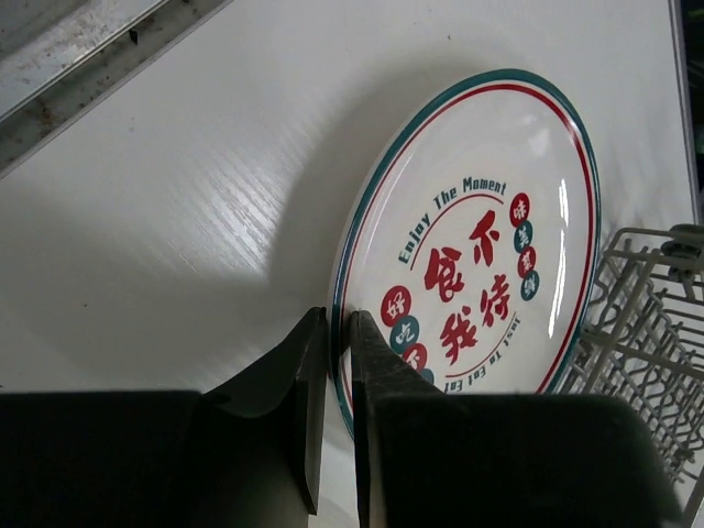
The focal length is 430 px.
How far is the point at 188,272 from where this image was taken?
12.5cm

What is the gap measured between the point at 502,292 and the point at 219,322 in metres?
0.135

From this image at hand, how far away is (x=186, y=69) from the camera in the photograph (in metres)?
0.114

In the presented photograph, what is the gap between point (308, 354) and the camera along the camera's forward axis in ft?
0.328

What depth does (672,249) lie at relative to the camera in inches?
11.14

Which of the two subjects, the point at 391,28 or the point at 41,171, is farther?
the point at 391,28

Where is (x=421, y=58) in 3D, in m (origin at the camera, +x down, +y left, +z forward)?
(-0.078, -0.025, 0.157)

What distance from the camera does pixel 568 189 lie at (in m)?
0.216

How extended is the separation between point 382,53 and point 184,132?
74 millimetres

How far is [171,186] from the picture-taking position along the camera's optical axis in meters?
0.118

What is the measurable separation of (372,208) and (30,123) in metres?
0.097

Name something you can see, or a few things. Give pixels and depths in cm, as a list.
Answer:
- whitish plate (473, 243): 18.7 cm

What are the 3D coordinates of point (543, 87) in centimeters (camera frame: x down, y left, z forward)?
(-7.7, -8.0, 18.0)

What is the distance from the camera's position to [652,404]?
37.1 centimetres

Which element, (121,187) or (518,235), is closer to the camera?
(121,187)

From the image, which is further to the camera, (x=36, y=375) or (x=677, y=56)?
(x=677, y=56)

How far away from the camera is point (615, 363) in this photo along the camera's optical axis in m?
0.304

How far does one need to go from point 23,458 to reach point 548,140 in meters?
0.213
